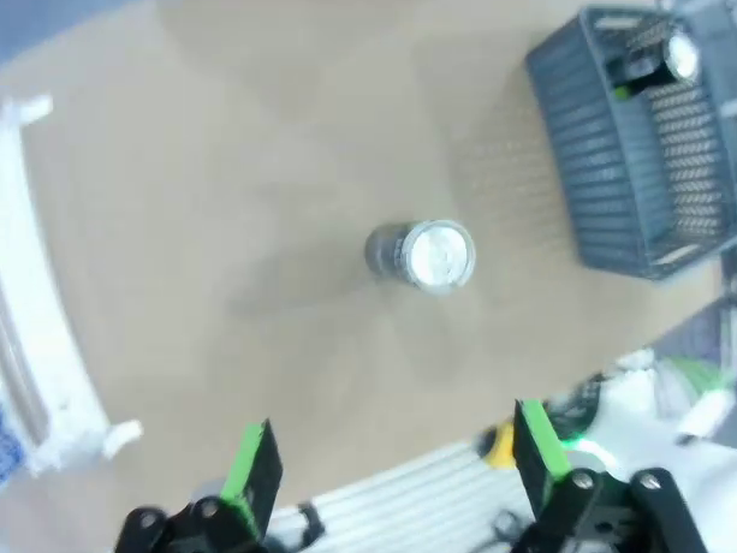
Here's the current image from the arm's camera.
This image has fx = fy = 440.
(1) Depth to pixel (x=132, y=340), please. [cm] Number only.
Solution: 39.1
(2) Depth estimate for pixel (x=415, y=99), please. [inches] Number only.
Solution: 16.9
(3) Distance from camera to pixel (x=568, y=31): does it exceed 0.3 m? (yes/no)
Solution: Yes
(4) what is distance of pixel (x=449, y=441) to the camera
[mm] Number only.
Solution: 483
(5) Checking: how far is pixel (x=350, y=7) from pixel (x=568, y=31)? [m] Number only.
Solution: 0.226
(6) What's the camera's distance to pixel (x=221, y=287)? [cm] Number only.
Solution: 40.8
